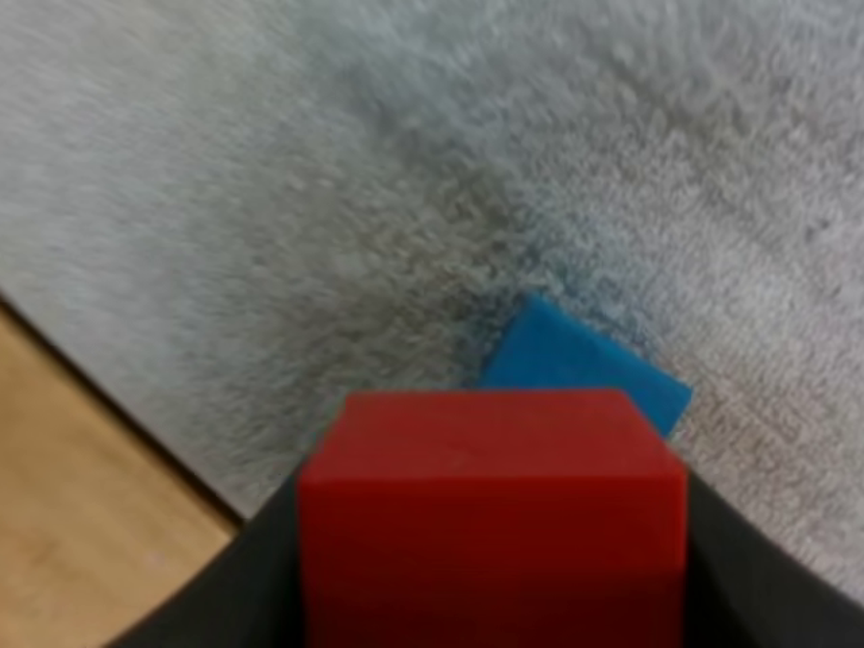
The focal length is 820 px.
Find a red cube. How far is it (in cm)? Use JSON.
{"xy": [493, 513], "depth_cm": 8.9}
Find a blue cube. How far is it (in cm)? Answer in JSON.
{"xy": [581, 366], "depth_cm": 17.7}
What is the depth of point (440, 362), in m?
0.217
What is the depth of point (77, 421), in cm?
22.4
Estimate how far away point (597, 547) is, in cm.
9.0
